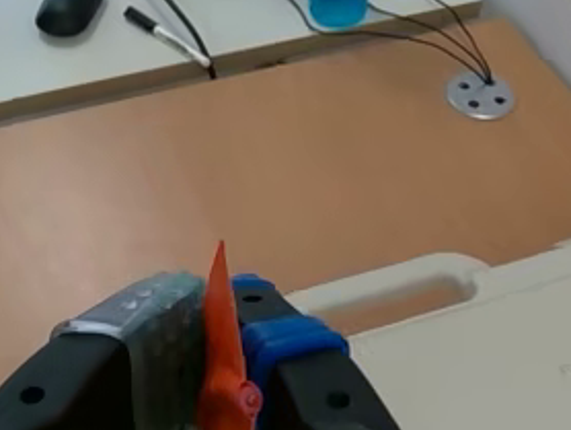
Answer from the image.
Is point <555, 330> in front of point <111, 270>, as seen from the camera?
yes

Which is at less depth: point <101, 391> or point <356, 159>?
point <101, 391>

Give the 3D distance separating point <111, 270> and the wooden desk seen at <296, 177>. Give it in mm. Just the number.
204

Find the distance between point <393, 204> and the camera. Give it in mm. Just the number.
786

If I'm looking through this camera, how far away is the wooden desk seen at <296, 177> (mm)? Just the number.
807

